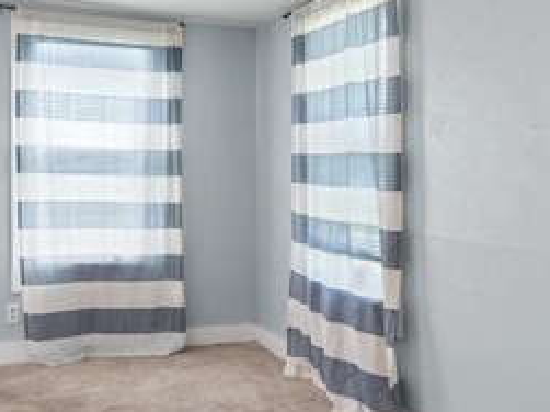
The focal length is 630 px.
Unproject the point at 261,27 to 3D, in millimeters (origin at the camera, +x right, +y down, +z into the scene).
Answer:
(-106, -1334, 4580)

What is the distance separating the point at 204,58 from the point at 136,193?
43.8 inches

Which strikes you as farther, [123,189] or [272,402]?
[123,189]

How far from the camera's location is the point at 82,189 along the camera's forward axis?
415 centimetres

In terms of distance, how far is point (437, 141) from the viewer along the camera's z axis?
282 centimetres

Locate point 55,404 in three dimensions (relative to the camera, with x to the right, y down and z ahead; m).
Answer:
(-1.19, 1.06, 3.41)

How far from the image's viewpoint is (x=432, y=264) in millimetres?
2872

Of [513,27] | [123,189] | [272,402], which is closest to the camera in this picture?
[513,27]

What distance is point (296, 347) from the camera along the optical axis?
3950 millimetres

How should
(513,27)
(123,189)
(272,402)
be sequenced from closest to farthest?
1. (513,27)
2. (272,402)
3. (123,189)

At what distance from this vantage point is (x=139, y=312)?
14.2 feet

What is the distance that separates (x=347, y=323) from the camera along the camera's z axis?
3360 mm

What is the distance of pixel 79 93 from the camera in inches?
162

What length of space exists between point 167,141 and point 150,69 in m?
0.52

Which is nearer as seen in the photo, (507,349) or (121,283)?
(507,349)

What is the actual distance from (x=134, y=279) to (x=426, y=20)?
258 centimetres

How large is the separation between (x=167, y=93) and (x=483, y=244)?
2.54m

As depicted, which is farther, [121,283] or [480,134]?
[121,283]

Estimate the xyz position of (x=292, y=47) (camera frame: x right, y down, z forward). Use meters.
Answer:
(0.10, -1.02, 3.93)

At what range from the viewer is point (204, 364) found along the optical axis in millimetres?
4150

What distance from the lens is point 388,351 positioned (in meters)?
3.01

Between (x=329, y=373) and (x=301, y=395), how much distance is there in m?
0.27

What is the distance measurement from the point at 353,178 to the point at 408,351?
3.00 ft
